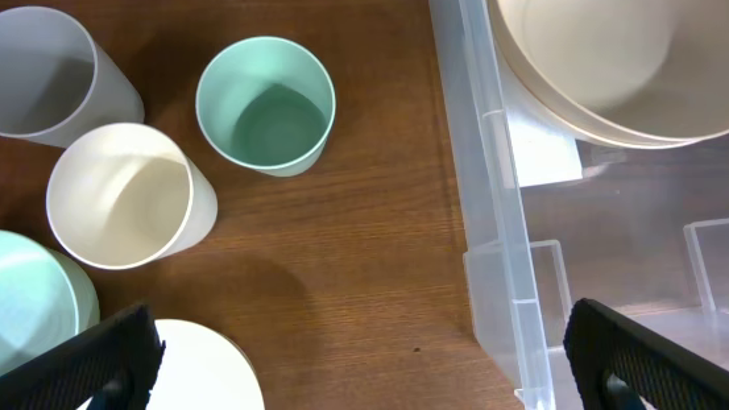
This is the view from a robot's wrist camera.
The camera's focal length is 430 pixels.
[request] For the white cup at (x=131, y=193), the stationary target, which direction must the green cup at (x=265, y=91) be moved horizontally in the image?
[A] right
[B] left
[reply] [B] left
[request] Where is the white cup at (x=131, y=193) vertically in the frame compared to the green cup at (x=265, y=91), up or down?
[A] up
[B] down
[reply] [B] down
[request] Does the white cup at (x=131, y=193) come in wider than 6 centimeters?
[A] No
[B] Yes
[reply] [B] Yes
